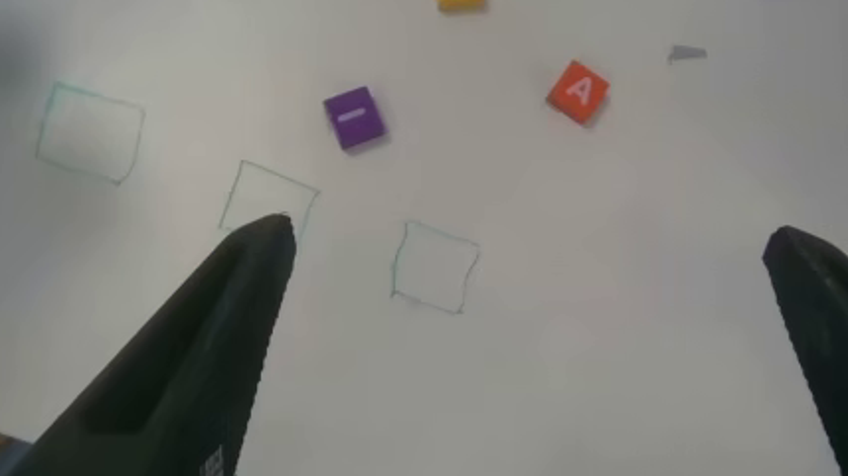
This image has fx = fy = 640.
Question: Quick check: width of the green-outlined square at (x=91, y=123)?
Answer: 0.062 metres

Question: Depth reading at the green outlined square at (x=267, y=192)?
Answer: 0.405 metres

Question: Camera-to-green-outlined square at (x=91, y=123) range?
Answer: 0.395 metres

